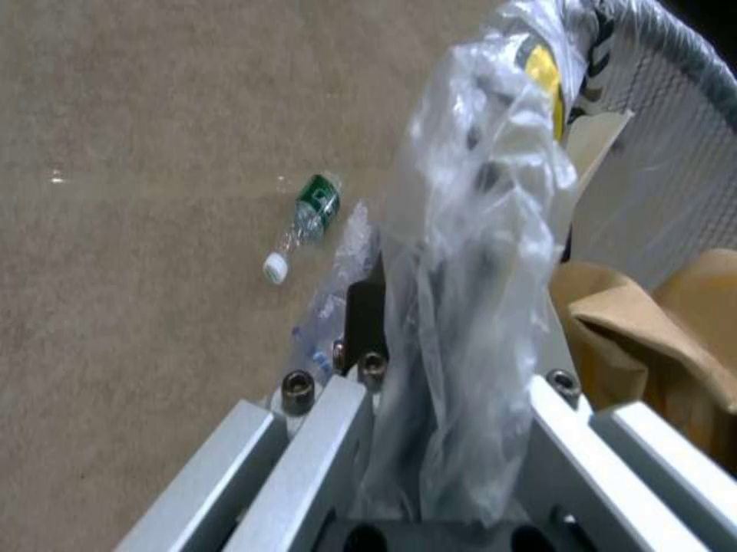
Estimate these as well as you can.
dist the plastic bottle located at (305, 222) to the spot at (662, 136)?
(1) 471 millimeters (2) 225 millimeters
(1) 471 millimeters

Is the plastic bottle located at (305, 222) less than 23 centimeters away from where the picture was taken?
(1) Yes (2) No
(2) No

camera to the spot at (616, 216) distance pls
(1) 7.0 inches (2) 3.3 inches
(1) 7.0 inches

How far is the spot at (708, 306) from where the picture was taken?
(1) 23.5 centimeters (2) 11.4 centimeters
(2) 11.4 centimeters

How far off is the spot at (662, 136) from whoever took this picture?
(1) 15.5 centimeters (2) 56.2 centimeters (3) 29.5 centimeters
(1) 15.5 centimeters

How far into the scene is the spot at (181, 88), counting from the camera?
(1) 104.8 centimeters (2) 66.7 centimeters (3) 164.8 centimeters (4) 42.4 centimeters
(2) 66.7 centimeters

